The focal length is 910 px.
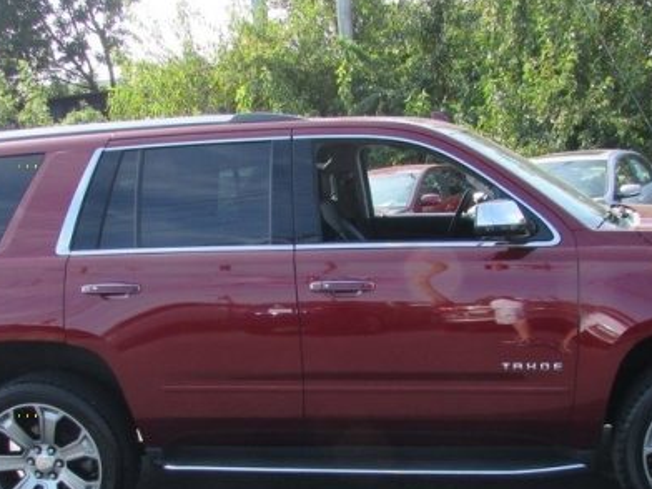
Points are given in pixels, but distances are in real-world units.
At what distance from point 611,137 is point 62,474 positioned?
1382 cm

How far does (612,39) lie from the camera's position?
16.3m

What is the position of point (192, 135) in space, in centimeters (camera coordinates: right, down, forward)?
(-63, -51, 438)

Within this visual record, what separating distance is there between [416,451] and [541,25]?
13.7 meters

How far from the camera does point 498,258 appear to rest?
3.93 meters

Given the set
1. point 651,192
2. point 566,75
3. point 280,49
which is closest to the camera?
point 651,192

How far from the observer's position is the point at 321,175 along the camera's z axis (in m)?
4.36

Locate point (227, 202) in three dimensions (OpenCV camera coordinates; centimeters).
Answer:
(-46, -19, 427)

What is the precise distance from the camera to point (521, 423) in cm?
395

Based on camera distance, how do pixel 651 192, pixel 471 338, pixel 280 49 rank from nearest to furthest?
pixel 471 338 < pixel 651 192 < pixel 280 49

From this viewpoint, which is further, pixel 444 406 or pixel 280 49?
pixel 280 49

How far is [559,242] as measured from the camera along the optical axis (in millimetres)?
3920

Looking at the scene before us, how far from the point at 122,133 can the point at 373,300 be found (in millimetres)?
1495

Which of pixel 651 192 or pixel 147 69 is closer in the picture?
pixel 651 192

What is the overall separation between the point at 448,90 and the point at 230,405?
1537 cm

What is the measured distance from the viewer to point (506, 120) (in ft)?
54.6

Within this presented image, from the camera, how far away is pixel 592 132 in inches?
639

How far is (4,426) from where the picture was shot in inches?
168

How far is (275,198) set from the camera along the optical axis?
422cm

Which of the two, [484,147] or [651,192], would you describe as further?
[651,192]

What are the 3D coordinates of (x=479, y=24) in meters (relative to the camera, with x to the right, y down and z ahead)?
(2.94, -4.16, 17.73)

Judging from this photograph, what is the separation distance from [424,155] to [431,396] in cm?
113

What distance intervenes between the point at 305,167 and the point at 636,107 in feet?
42.9
